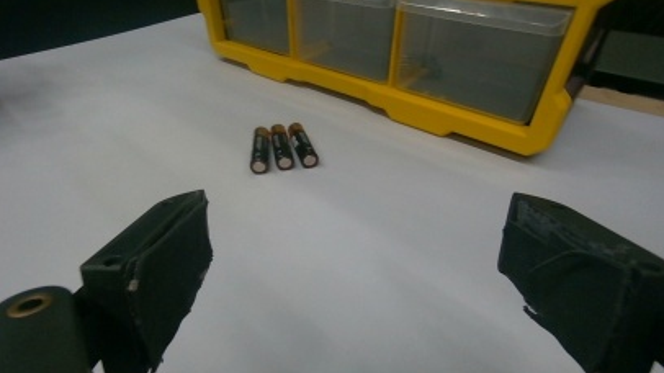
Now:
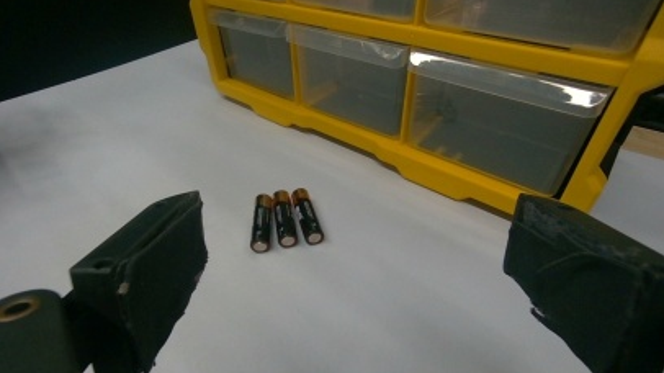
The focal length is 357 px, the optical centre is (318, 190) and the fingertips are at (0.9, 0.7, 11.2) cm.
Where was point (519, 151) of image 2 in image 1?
[496, 81]
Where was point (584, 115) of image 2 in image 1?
[550, 34]
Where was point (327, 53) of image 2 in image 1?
[321, 0]
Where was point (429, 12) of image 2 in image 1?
out of view
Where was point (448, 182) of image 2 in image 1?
[433, 117]
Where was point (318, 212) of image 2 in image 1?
[313, 141]
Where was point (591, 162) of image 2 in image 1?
[557, 81]
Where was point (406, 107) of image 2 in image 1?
[394, 48]
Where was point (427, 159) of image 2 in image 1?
[414, 99]
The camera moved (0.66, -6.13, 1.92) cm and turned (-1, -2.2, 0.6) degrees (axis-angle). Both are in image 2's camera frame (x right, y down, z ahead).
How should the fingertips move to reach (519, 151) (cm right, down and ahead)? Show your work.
Match in image 1: (496, 81)
Lens distortion: small
Without the rotation = (496, 81) rotated by (1, 2.2, -0.6) degrees = (513, 70)
Parallax in y = 70 - 151 = -81 px
Pixels from centre = 70 - 190 = -120 px
Depth = (focal length * move down - pixels from centre * move ahead) / parallax = (357 * (-6.13) - (-120) * 1.92) / (-81) = (-2188.41 - (-230.4)) / (-81) = -1958.01 / (-81) = 24.2 cm
Right of the camera = (x - centre x) * depth / focal length = (519 - 318) * 24.2 / 357 = 13.6 cm
Down from the camera = (y - centre y) * depth / focal length = (151 - 190) * 24.2 / 357 = -2.6 cm
Offset = (right, down, depth) - fingertips = (13.6, -2.6, 24.2) - (0.9, 0.7, 11.2) = (12.7, -3.3, 13.0) cm
Between the fingers? no
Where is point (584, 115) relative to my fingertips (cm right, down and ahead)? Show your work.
Match in image 1: (550, 34)
Lens distortion: small
Without the rotation = (550, 34) rotated by (1, 2.2, -0.6) degrees = (570, 20)
Parallax in y = 20 - 115 = -95 px
Pixels from centre = 20 - 190 = -170 px
Depth = (focal length * move down - pixels from centre * move ahead) / parallax = (357 * (-6.13) - (-170) * 1.92) / (-95) = (-2188.41 - (-326.4)) / (-95) = -1862.01 / (-95) = 19.6 cm
Right of the camera ≈ 14.8 cm
Down from the camera ≈ -4.2 cm
Offset = (right, down, depth) - fingertips = (14.8, -4.2, 19.6) - (0.9, 0.7, 11.2) = (13.9, -4.9, 8.4) cm
Between the fingers? no
